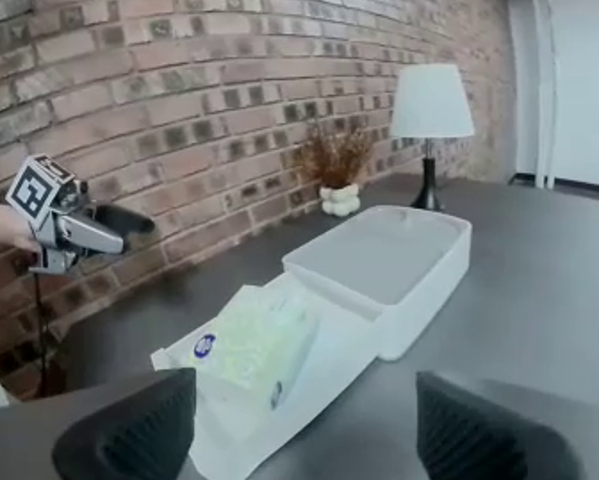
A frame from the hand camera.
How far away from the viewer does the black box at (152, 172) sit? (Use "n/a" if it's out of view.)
n/a
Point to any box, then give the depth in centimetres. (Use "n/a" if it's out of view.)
(382, 263), 34.9 centimeters
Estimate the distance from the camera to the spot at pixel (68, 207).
28.5 centimeters.
